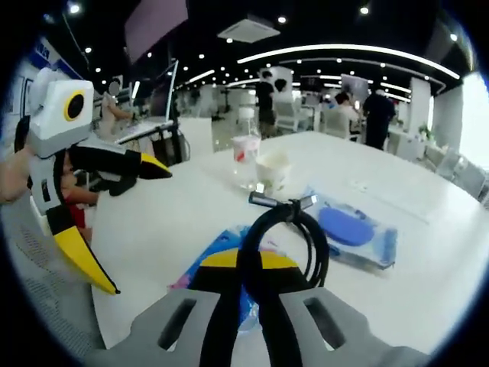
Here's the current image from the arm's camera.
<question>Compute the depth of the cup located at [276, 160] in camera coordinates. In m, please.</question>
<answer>Around 0.322 m</answer>
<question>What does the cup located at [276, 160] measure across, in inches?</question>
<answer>Around 2.5 in</answer>
